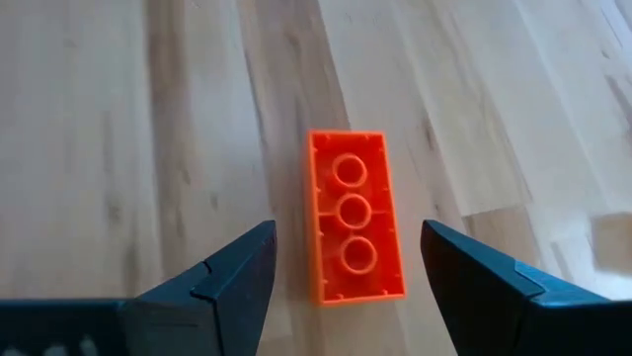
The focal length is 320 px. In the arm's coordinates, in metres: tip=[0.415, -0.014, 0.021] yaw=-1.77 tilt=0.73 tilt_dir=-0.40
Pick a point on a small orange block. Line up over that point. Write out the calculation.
Small orange block: pixel (350, 212)
Going straight down, the gripper lands at: (346, 238)
Error right in the picture ≈ 0.002 m
Error up in the picture ≈ 0.011 m
Picture right, in the arm's axes = (cos(yaw), sin(yaw)) = (cos(-1.77), sin(-1.77)) = (-0.198, -0.980)
Picture up, in the arm's axes = (-sin(yaw), cos(yaw)) = (0.980, -0.198)
Move = error right × picture right + error up × picture up = 0.002 × (-0.198, -0.980) + 0.011 × (0.980, -0.198) = (0.010, -0.004) m
Goal = tip + move = (0.415, -0.014) + (0.010, -0.004) = (0.425, -0.018) m
Length of the move = √(0.010² + (-0.004)²) = 0.011 m
Lined up before the move (within 0.02 m)? 0.011 < 0.02, so yes
